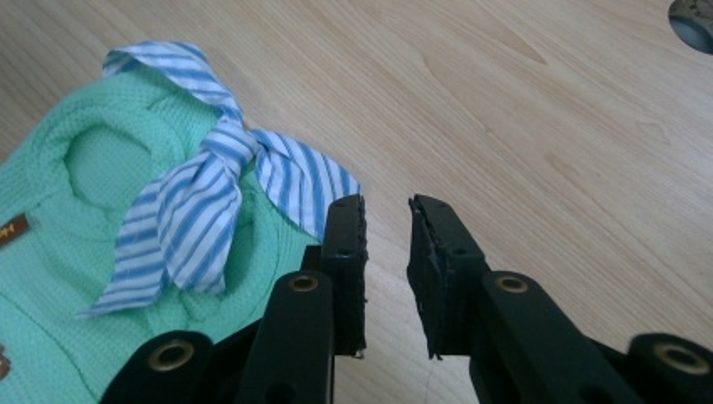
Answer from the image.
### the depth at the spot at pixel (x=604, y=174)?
About 199 mm

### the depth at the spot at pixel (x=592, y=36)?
About 230 mm

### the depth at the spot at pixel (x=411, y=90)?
About 209 mm

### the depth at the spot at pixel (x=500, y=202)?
About 190 mm

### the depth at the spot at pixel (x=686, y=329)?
About 176 mm

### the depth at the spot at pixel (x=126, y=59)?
About 177 mm

